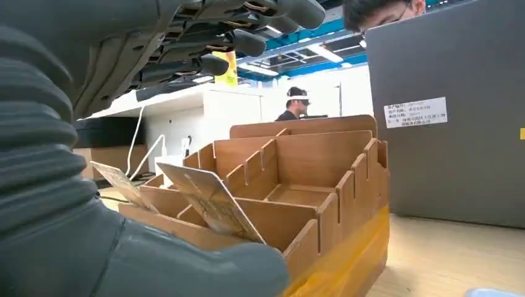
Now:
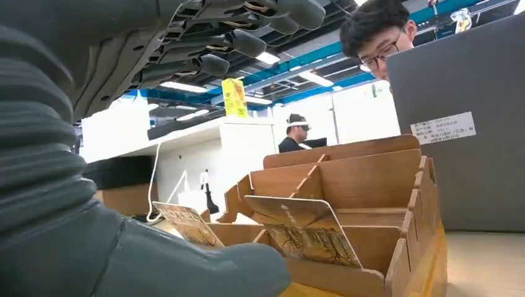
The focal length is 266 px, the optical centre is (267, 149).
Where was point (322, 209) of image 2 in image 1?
[214, 182]
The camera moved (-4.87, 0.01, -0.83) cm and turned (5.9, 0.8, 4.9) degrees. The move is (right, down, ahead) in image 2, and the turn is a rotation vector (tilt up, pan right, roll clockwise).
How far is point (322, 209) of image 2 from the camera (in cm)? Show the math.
Match in image 1: (214, 182)
Lens distortion: small
Without the rotation = (214, 182) rotated by (-5.9, -0.8, -4.9) degrees = (213, 215)
Disparity in x = 213 - 322 = -109 px
Pixels from centre = 213 - 267 = -54 px
Depth = (focal length * move right - pixels from centre * move ahead) / disparity = (266 * (-4.87) - (-54) * (-0.83)) / (-109) = (-1295.42 - 44.82) / (-109) = -1340.24 / (-109) = 12.3 cm
